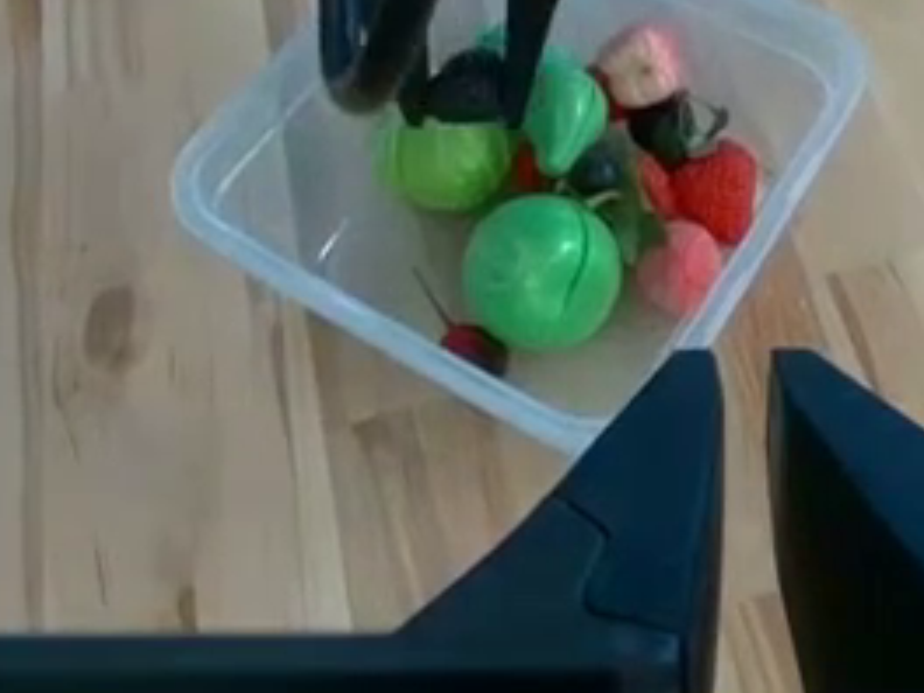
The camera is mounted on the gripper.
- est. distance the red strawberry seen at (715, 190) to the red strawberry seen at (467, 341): 98 mm.
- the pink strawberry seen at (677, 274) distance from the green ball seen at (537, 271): 48 mm.
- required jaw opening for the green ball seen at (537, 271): 51 mm.
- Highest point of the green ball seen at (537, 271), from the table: 44 mm.
